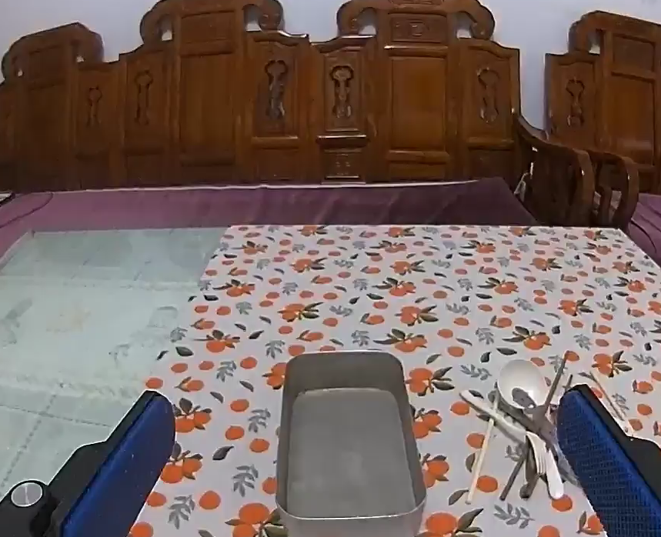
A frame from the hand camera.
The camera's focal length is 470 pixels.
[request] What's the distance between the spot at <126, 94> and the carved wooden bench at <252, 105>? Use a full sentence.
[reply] The estimated distance from the carved wooden bench at <252, 105> to the spot at <126, 94> is 49.0 centimeters.
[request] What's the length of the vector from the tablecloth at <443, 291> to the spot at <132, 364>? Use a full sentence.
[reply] The 3D distance between the tablecloth at <443, 291> and the spot at <132, 364> comes to 46.8 centimeters.
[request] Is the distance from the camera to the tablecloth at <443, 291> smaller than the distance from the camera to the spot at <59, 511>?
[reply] no
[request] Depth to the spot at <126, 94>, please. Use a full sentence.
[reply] The z-distance from the camera to the spot at <126, 94> is 152.8 centimeters.
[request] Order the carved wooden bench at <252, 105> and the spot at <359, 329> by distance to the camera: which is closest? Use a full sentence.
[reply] Between the carved wooden bench at <252, 105> and the spot at <359, 329>, the one closer to the camera is the spot at <359, 329>.
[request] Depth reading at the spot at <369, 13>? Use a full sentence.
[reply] The estimated depth of the spot at <369, 13> from the camera is 140.1 centimeters.
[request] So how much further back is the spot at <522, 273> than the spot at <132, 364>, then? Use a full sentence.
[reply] Depth-wise, the spot at <522, 273> exceeds the spot at <132, 364> by 16.8 centimeters.
